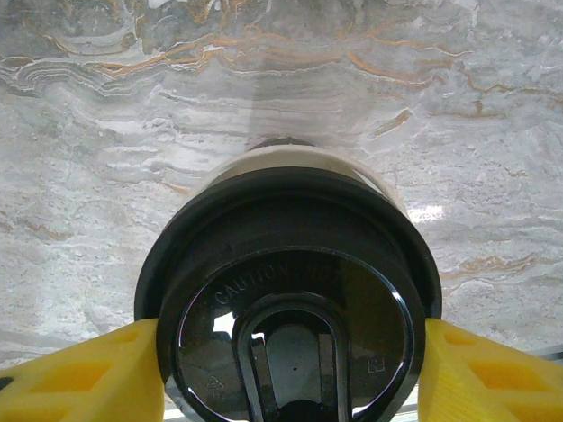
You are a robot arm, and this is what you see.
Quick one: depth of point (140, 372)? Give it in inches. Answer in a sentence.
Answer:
I'd estimate 3.1 in.
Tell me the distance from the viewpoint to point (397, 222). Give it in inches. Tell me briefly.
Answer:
3.7 in or so.
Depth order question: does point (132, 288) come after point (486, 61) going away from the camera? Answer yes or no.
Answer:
yes
